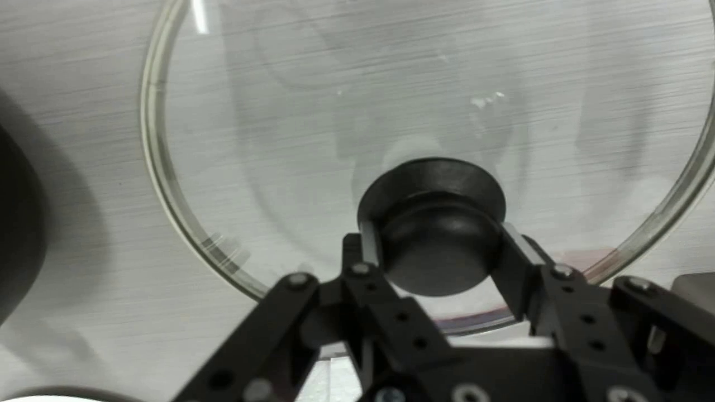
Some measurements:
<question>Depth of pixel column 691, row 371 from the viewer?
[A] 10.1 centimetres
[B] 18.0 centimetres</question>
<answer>[A] 10.1 centimetres</answer>
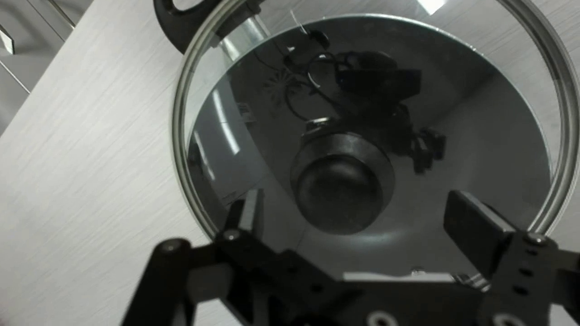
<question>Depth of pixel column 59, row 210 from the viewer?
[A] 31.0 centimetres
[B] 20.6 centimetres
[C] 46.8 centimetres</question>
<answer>[C] 46.8 centimetres</answer>
